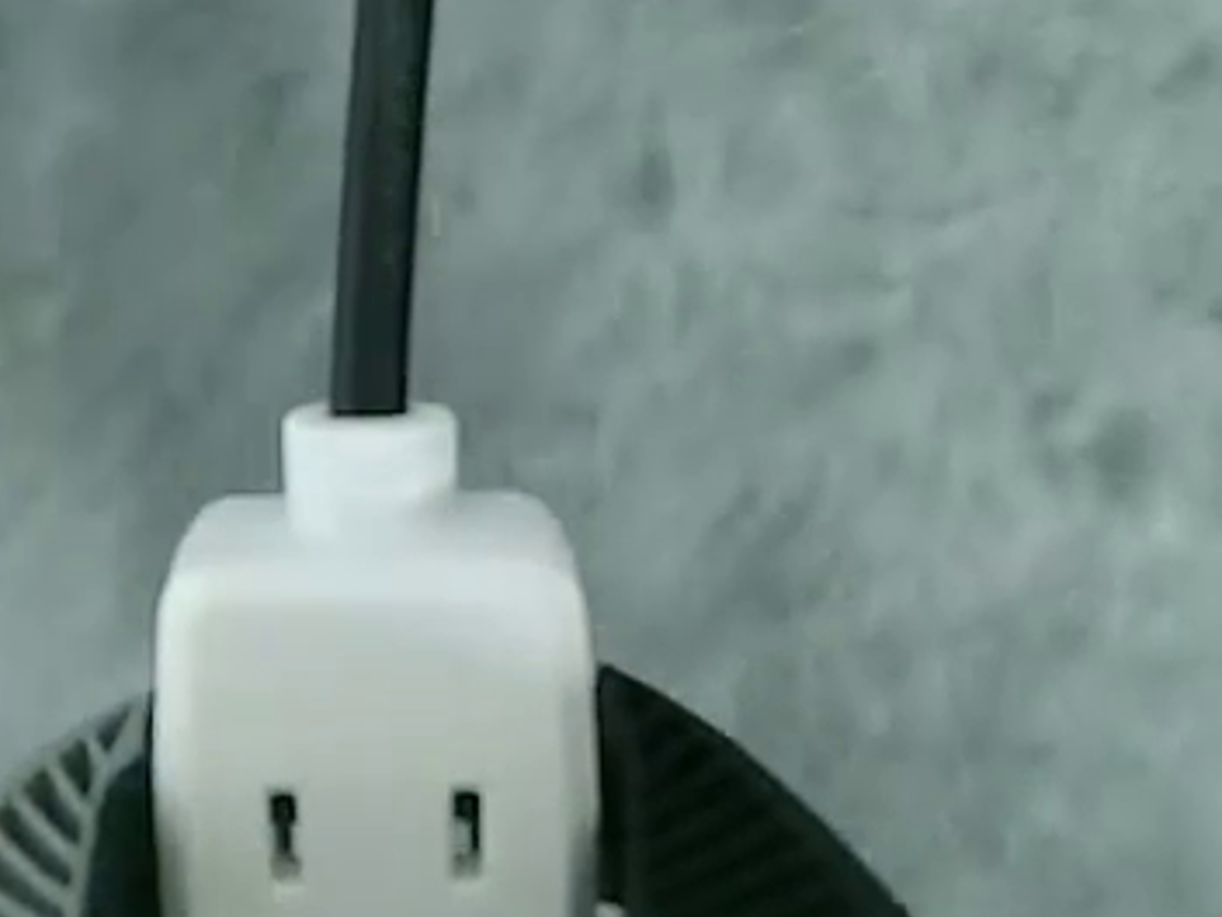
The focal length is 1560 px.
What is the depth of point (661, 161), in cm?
14.8
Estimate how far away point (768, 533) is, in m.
0.16
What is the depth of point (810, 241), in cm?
14.8
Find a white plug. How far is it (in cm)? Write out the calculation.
Location: (373, 675)
Endpoints: (157, 811), (595, 811)
Apparent size = 595 − 157 = 438 px
Real size ≈ 3.1 cm
Depth = focal length × real size ÷ apparent size = 1560 × 3.1 ÷ 438 = 11.0 cm
